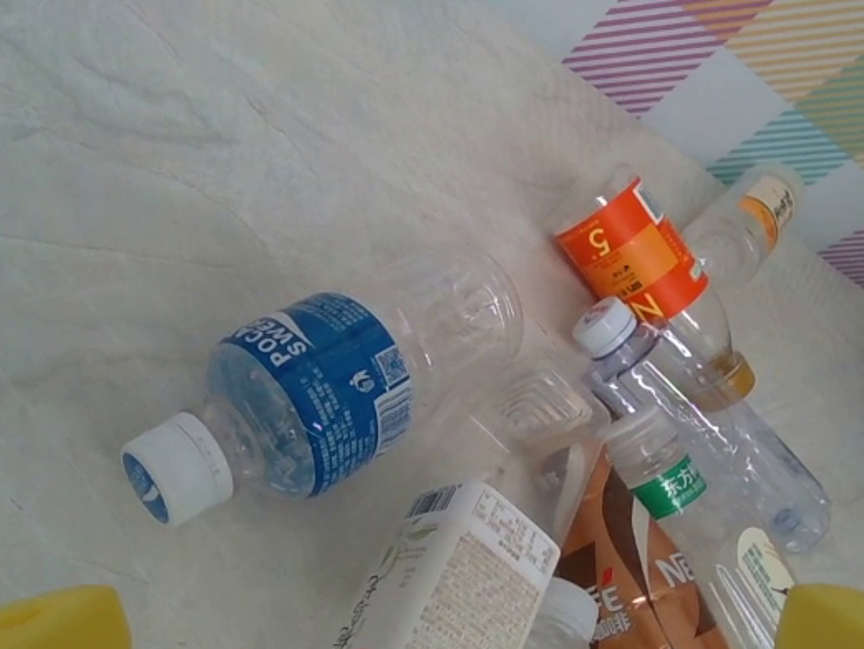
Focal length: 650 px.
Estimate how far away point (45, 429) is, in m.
0.21
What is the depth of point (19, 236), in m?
0.23
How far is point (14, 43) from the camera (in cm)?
25.9
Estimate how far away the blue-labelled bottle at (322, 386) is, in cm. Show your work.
Actual size ≈ 6.0 cm
Opposite edges: (284, 308), (362, 465)
Apparent size = √((362 - 284)² + (465 - 308)²) = 175 px
Distance = focal length × actual size / apparent size = 650 × 6.0 / 175 = 22.3 cm
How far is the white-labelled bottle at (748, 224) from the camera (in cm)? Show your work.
Actual size ≈ 5.6 cm
Opposite edges: (721, 194), (772, 249)
Apparent size = √((772 - 721)² + (249 - 194)²) = 75 px
Distance = focal length × actual size / apparent size = 650 × 5.6 / 75 = 48.5 cm
